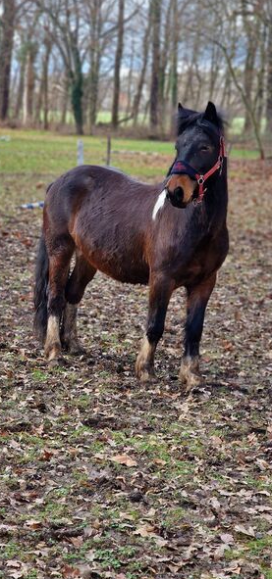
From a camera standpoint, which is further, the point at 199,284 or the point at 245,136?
the point at 245,136

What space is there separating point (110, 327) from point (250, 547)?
438 cm

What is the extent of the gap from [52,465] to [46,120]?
46924mm

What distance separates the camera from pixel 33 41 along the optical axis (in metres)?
52.0

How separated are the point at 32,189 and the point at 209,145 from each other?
14.1 metres

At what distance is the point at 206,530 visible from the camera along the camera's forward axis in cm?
428

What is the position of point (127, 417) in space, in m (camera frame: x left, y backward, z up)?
(0.06, -5.85, -0.92)

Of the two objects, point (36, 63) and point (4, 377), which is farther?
point (36, 63)

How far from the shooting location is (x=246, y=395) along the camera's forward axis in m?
6.56

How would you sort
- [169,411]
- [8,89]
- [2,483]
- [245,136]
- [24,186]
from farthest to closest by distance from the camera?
[8,89] → [245,136] → [24,186] → [169,411] → [2,483]

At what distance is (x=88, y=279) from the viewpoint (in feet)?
24.1

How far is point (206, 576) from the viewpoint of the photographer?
151 inches

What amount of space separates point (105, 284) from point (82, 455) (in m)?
5.63

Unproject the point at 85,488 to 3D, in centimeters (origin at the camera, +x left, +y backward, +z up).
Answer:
(28, -467, -113)

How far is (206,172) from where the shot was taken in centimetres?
583

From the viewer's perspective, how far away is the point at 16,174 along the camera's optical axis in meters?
22.4

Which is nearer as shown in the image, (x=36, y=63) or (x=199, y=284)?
(x=199, y=284)

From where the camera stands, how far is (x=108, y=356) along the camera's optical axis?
7.28 meters

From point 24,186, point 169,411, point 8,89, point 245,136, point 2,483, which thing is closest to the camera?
point 2,483

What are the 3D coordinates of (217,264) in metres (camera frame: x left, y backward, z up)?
(-0.62, -6.26, 0.20)

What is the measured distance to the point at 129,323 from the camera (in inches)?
337

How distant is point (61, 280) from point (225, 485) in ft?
9.19

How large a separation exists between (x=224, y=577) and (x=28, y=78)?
53874 mm
